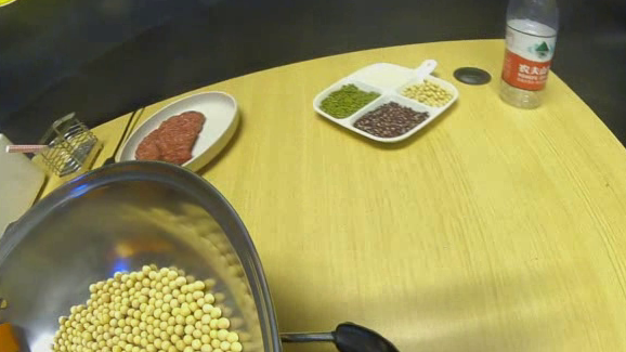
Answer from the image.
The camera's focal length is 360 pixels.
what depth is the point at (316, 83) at Estimated at 54.9 centimetres.
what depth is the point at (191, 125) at Estimated at 52.1 centimetres.
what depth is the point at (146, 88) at Estimated at 67.1 centimetres.
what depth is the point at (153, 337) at Estimated at 17.2 centimetres.
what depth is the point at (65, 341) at Estimated at 18.0 centimetres.
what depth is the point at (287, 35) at Estimated at 60.2 centimetres.
